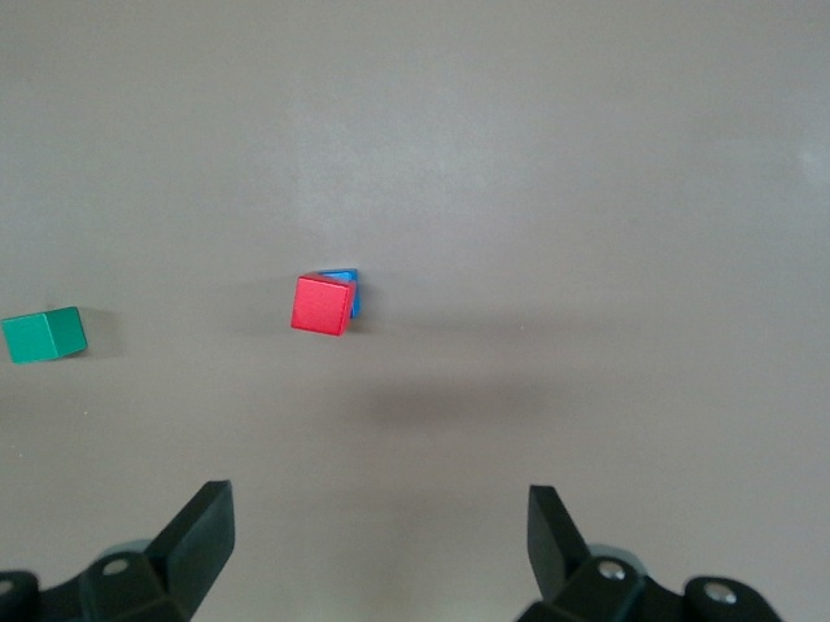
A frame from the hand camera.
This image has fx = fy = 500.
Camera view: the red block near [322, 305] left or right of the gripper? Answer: left
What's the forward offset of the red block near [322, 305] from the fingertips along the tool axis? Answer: 304 mm
